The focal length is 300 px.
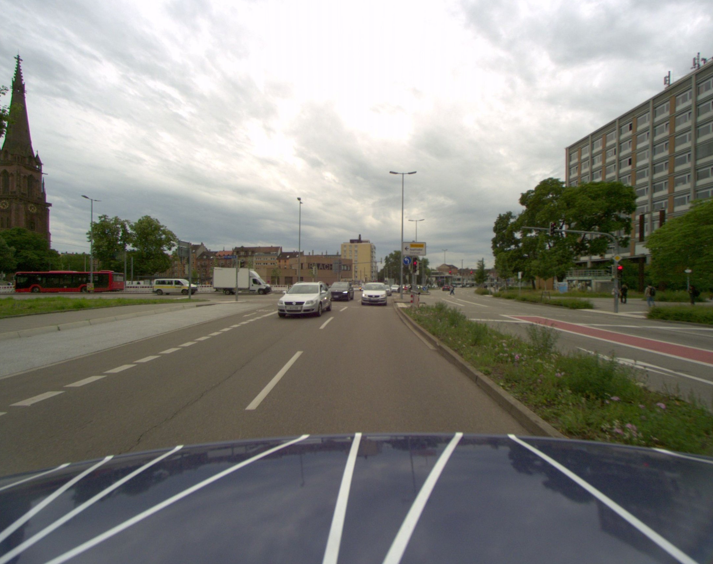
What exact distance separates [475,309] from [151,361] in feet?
61.0

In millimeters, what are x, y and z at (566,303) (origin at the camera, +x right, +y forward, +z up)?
(17119, 24119, -1783)

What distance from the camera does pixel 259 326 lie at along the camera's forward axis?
11.0 meters

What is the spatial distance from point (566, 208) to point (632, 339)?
47.0m

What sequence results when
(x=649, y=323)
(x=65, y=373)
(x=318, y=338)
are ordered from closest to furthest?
(x=65, y=373) < (x=318, y=338) < (x=649, y=323)

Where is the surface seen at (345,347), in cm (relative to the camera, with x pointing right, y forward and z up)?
(-29, 760, -166)

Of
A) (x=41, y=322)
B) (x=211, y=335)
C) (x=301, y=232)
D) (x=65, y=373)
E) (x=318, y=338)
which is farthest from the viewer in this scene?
(x=301, y=232)

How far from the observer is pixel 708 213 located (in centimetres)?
1911

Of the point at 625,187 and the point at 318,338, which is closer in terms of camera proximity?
the point at 318,338

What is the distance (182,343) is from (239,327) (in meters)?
2.42

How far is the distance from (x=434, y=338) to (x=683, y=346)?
785 centimetres

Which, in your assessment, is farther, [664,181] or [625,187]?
[664,181]

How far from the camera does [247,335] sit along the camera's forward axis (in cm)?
920

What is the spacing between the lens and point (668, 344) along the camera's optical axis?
908cm

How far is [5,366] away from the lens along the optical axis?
245 inches

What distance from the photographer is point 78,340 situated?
28.2ft

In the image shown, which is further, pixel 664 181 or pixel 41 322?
pixel 664 181

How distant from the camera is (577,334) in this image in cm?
1068

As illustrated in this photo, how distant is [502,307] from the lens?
2240 cm

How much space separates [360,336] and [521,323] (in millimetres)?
8271

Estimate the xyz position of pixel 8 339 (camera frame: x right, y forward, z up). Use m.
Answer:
(-9.08, 7.84, -1.50)

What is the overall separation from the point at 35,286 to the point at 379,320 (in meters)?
51.3

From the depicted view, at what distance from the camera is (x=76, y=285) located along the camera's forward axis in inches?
1585
